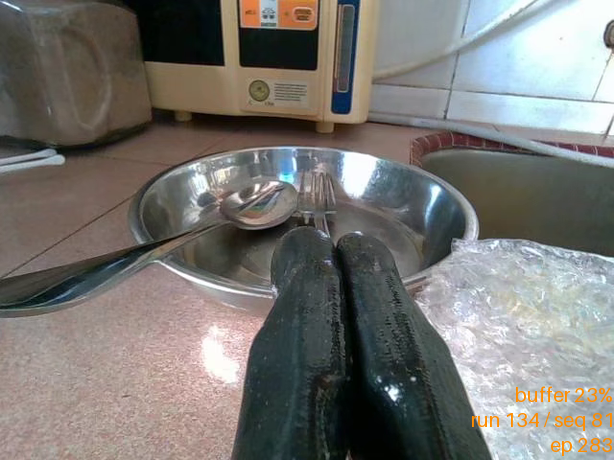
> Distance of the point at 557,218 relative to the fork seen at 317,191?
around 33.1cm
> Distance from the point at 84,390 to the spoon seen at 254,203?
around 12.1cm
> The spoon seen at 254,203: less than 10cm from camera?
no
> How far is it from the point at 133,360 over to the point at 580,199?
around 45.8cm
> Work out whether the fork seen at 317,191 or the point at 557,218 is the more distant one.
the point at 557,218
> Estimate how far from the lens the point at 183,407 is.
around 12.6cm
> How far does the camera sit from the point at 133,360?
around 14.1cm
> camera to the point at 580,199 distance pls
around 41.4cm
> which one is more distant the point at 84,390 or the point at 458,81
the point at 458,81
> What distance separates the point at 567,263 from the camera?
around 13.3cm
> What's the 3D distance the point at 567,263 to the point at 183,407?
around 13.9cm
